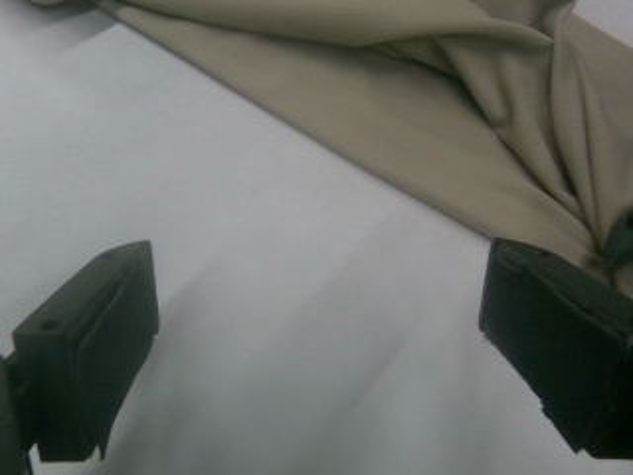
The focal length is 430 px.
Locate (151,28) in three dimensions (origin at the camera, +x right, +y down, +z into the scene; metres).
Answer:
(-0.062, -0.078, 0.155)

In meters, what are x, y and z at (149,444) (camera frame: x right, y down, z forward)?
(-0.041, 0.051, 0.101)

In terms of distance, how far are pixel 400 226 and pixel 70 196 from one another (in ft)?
0.340

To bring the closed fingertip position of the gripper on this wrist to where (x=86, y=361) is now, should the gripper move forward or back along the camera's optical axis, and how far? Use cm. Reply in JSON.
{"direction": "back", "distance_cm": 5.0}

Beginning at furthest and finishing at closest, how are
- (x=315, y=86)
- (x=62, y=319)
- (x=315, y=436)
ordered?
1. (x=315, y=86)
2. (x=315, y=436)
3. (x=62, y=319)

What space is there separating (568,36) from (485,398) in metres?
0.170

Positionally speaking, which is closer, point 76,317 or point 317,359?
point 76,317

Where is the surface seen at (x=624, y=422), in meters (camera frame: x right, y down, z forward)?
(0.043, 0.026, 0.065)

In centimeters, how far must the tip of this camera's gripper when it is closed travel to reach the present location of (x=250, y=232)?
2.7

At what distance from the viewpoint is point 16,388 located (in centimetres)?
5.8

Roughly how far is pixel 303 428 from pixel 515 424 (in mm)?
60

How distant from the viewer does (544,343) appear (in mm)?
75

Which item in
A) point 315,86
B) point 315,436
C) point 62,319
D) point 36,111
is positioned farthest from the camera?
point 315,86

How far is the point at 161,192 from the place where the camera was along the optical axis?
0.129 meters

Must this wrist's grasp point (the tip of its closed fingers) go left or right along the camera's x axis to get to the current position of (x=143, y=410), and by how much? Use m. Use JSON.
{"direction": "left", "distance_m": 0.042}

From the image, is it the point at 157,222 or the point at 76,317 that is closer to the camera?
the point at 76,317

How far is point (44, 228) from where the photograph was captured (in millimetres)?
117

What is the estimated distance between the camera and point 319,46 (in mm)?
168

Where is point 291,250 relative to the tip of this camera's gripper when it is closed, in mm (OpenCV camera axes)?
(-7, -4, 17)

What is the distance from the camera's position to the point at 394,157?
15.4cm

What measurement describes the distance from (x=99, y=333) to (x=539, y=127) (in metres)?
0.166

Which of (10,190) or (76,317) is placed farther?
(10,190)

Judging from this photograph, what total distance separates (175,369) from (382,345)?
58mm

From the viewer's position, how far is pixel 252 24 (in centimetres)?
16.1

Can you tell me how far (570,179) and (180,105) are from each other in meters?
0.140

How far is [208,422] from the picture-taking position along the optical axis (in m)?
0.106

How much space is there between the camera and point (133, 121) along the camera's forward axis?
5.44 inches
